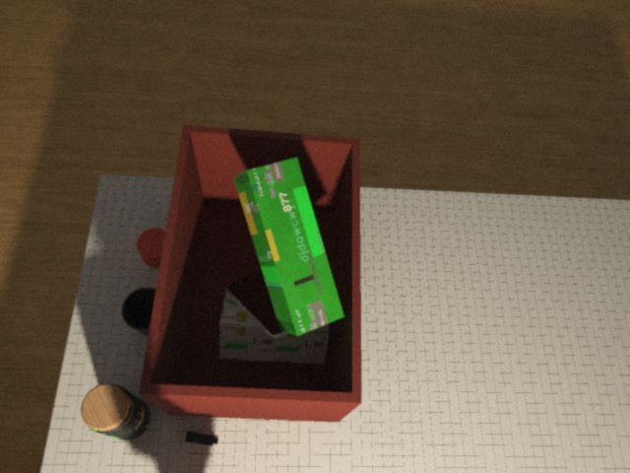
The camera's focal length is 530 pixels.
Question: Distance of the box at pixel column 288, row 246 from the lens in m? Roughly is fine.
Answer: about 0.67 m

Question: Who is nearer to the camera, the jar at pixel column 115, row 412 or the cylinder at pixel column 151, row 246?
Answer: the jar

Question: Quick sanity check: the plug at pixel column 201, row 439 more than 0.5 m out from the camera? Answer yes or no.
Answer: yes

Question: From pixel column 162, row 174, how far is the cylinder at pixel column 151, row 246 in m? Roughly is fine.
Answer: about 0.98 m

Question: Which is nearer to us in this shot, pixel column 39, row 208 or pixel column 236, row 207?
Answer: pixel column 236, row 207

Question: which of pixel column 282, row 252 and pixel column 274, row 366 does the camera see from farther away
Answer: pixel column 274, row 366

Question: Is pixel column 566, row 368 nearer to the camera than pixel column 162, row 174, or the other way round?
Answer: pixel column 566, row 368

